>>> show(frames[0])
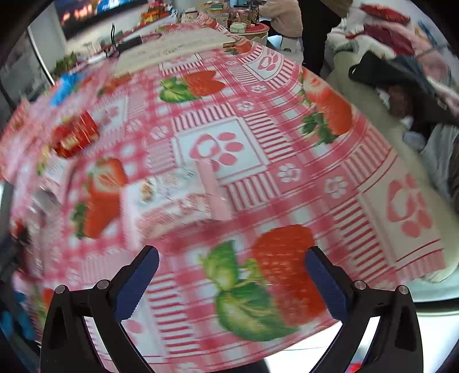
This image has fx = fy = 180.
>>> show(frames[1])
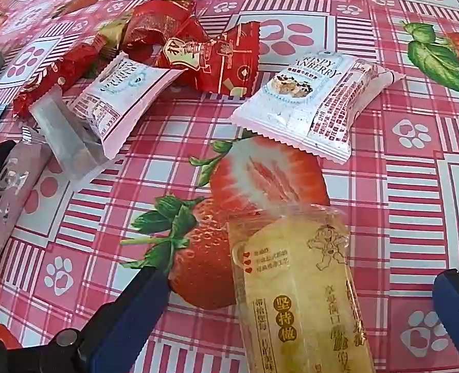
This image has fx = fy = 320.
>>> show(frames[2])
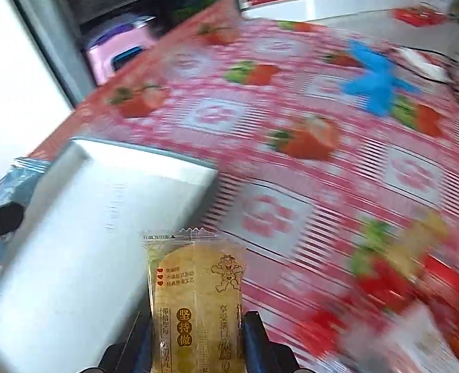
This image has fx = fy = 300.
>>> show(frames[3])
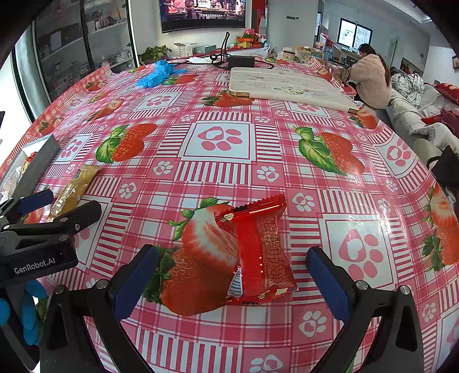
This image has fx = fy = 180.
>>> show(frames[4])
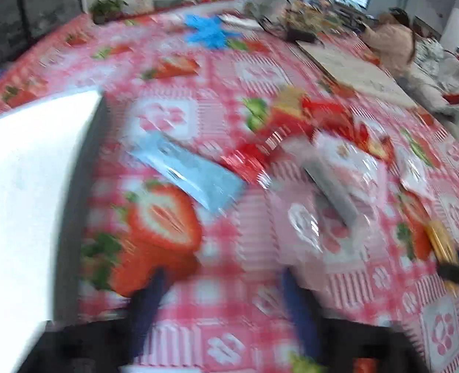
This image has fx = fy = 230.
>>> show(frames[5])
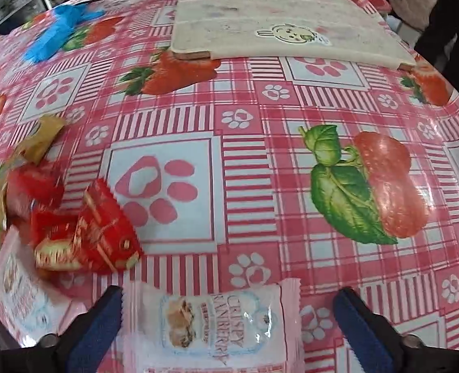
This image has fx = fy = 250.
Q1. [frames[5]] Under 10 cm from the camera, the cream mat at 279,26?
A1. no

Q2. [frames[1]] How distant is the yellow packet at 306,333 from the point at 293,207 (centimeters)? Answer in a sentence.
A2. The estimated distance from the yellow packet at 306,333 to the point at 293,207 is 5.4 cm.

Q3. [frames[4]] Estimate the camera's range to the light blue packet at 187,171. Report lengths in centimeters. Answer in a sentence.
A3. The scene depth at the light blue packet at 187,171 is 16.0 cm.

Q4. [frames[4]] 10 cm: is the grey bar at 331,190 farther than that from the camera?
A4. yes

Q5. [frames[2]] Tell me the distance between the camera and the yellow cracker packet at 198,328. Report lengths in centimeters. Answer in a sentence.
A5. The distance between the lens and the yellow cracker packet at 198,328 is 10.3 cm.

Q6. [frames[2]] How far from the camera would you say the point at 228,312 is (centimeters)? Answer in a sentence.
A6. The camera is separated from the point at 228,312 by 10.8 cm.

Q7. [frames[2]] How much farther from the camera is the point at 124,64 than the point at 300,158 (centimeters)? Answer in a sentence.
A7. Measured from the camera, the point at 124,64 sits behind the point at 300,158 by 83.5 cm.

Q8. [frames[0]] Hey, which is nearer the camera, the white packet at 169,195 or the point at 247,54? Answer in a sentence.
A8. Between the white packet at 169,195 and the point at 247,54, the lens is nearest to the white packet at 169,195.

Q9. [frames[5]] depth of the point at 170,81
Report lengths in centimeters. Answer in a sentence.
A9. The camera sees the point at 170,81 at a depth of 17.8 cm.

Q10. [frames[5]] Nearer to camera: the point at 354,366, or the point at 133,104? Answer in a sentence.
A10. Of the two, the point at 354,366 and the point at 133,104, the one nearest the camera is the point at 354,366.

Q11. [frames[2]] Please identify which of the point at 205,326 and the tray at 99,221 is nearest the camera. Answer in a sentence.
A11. Between the point at 205,326 and the tray at 99,221, the one more in the foreground is the point at 205,326.

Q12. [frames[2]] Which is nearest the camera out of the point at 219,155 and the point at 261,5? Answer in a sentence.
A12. Of the point at 261,5 and the point at 219,155, the one nearer the lens is the point at 219,155.

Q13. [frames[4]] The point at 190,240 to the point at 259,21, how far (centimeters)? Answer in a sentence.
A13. The direct distance between the point at 190,240 and the point at 259,21 works out to 55.5 cm.

